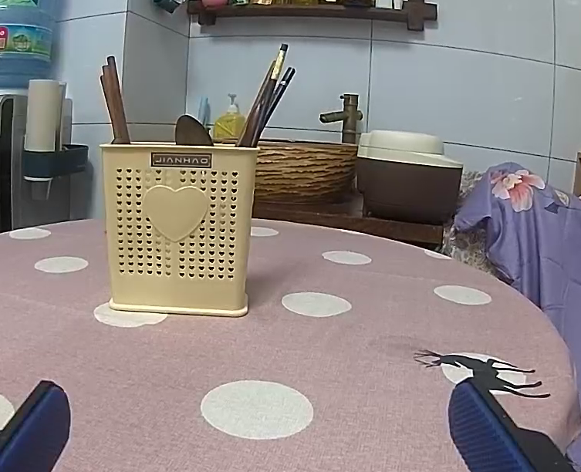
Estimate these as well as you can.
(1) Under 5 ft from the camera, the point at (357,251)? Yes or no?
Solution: Yes
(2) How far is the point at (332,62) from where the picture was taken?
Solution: 4.6 ft
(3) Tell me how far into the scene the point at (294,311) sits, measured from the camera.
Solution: 1.5 ft
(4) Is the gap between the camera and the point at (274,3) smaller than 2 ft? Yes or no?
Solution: No
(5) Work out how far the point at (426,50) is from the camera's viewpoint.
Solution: 4.4 ft
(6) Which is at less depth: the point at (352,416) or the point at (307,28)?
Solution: The point at (352,416)
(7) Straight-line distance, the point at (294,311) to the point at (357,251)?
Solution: 0.9 ft
